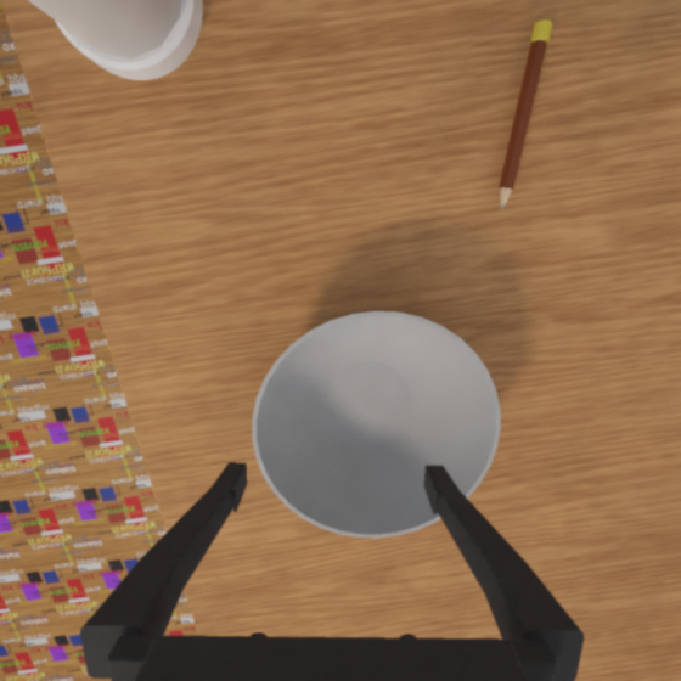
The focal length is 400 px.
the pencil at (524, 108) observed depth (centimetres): 26.8
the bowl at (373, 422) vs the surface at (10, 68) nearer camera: bowl at (373, 422)
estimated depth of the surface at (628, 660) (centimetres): 41.4
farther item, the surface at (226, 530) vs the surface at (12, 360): surface at (12, 360)
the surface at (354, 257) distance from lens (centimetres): 30.1
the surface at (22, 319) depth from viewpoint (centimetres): 103.5
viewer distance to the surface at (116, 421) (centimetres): 111.5
